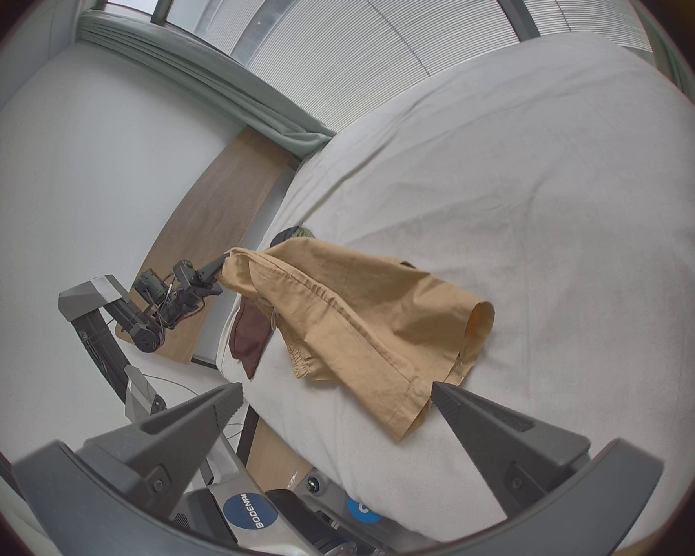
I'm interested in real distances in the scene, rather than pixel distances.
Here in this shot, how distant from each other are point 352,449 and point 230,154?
4.820ft

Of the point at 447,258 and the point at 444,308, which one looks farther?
the point at 447,258

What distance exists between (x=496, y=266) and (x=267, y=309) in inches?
15.78

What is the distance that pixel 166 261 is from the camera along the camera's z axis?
74.8cm

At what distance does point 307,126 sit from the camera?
3.600 feet

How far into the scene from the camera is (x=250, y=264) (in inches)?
13.69

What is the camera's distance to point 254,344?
0.546 meters

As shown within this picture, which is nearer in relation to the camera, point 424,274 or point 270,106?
point 424,274

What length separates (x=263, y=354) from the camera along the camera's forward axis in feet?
1.735

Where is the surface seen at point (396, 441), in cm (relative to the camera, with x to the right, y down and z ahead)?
(6.6, 21.1, 21.6)

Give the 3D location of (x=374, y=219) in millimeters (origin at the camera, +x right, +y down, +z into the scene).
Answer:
(64, -135, 457)

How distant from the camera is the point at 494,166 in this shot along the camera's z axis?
0.290 m

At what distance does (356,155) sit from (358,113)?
61.6cm

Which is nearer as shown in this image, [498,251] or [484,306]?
[484,306]

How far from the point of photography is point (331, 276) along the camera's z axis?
13.21 inches

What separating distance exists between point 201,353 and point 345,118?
158.0 cm

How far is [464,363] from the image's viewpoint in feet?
0.670

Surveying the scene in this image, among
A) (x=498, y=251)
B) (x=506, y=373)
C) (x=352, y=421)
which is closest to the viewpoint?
(x=506, y=373)

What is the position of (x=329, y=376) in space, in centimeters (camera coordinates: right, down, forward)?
(-2.8, 16.5, 31.8)

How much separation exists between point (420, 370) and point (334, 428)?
185 millimetres

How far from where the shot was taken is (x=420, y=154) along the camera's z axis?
45.2 cm

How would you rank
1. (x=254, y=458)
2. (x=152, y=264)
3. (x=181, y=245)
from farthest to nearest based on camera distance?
(x=254, y=458) → (x=181, y=245) → (x=152, y=264)

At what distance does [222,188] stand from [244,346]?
0.909 m
